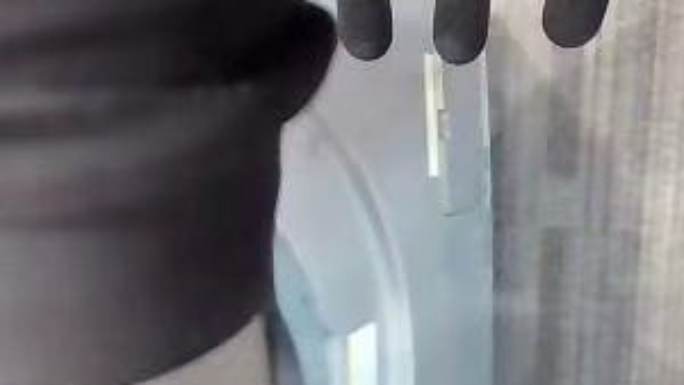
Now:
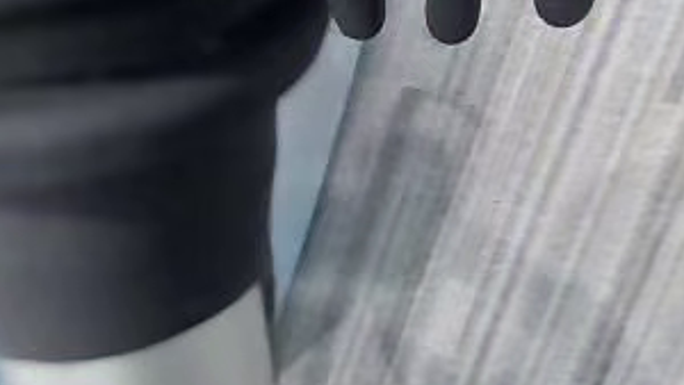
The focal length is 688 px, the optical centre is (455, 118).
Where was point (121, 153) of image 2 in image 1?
on the gripper
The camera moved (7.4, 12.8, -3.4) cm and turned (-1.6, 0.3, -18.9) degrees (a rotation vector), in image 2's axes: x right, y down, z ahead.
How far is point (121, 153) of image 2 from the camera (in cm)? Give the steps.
Same point in image 1: it moves with the camera, so can't triangulate
Depth ≈ 5.3 cm
